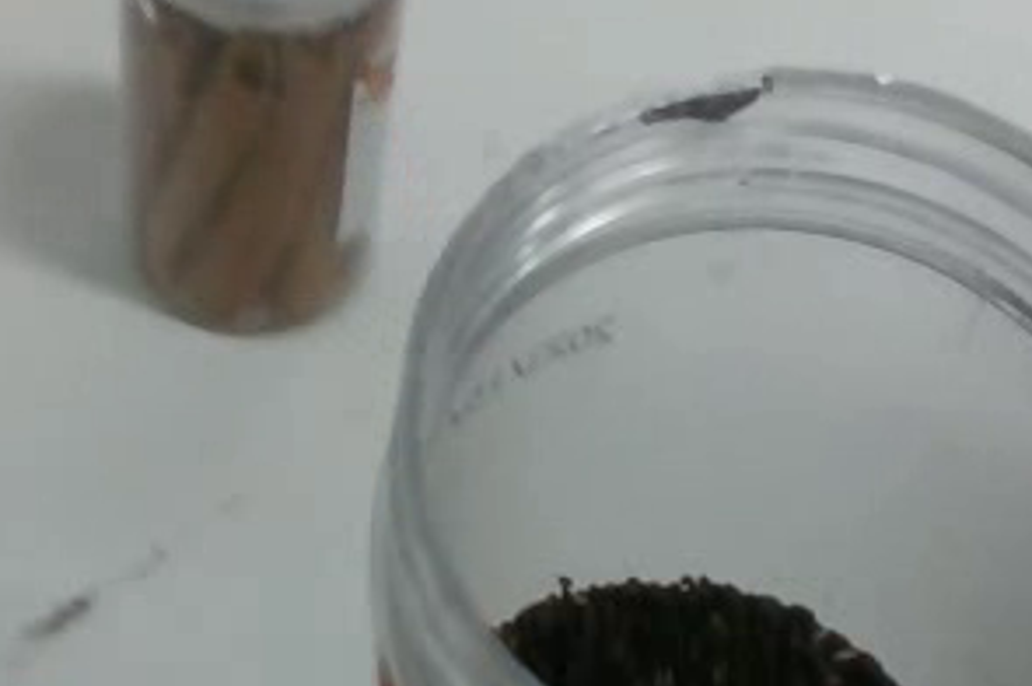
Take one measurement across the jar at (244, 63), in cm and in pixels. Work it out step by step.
Actual size ≈ 6.1 cm
Edge pixels: (124, 63), (393, 63)
Size in the image = 393 − 124 = 269 px
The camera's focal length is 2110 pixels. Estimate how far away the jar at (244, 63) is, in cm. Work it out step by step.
Depth = focal length × actual size / size in the image = 2110 × 6.1 / 269 = 47.8 cm
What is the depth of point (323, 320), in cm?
53.2
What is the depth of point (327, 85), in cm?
45.7
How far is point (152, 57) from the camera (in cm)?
46.5
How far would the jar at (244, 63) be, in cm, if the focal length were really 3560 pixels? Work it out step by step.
Depth = focal length × actual size / size in the image = 3560 × 6.1 / 269 = 80.7 cm
